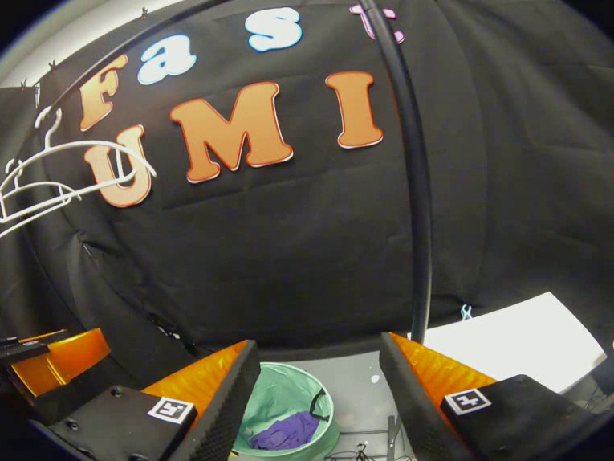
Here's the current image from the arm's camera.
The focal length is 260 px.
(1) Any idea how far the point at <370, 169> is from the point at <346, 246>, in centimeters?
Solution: Approximately 34.7 cm.
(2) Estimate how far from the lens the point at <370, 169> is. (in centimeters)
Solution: Somewhere near 86.4 cm.
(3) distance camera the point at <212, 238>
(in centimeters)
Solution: Maybe 94.9 cm.
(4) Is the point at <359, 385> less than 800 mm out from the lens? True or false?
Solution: False.
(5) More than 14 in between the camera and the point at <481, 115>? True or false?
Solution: True.
